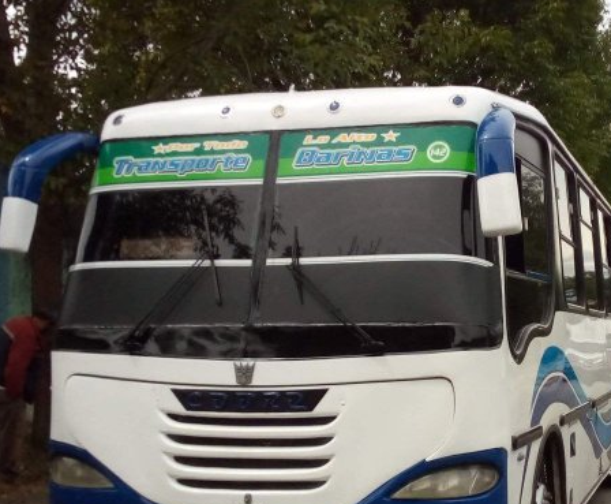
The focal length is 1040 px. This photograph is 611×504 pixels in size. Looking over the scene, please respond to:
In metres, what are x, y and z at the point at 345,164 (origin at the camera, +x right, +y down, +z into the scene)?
(0.20, -0.43, 5.14)

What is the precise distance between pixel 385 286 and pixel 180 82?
547 cm

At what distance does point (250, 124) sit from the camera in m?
5.34

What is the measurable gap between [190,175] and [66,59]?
4963mm

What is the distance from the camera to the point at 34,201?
5496 millimetres

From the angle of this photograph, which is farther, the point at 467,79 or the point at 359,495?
the point at 467,79

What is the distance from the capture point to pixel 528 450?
5.17 metres

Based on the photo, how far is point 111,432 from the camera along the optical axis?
16.3 feet

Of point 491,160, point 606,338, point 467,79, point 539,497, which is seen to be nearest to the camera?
point 491,160

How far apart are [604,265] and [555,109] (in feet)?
23.8

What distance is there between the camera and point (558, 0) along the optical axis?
629 inches

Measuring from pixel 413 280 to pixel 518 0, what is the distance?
508 inches

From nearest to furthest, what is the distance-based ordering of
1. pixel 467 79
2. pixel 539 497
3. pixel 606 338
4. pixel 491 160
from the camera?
pixel 491 160 < pixel 539 497 < pixel 606 338 < pixel 467 79

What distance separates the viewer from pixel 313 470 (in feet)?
15.3

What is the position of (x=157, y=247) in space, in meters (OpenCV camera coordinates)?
(-0.74, -0.02, 5.30)

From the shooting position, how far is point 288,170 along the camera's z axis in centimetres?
521

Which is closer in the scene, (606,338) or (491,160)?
(491,160)

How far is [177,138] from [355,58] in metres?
5.86

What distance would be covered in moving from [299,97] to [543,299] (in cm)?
180

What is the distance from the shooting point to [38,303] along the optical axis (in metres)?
10.2

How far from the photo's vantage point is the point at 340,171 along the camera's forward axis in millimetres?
5134

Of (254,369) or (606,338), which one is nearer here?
(254,369)

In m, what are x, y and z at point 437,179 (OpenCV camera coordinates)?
(0.63, -0.35, 5.00)
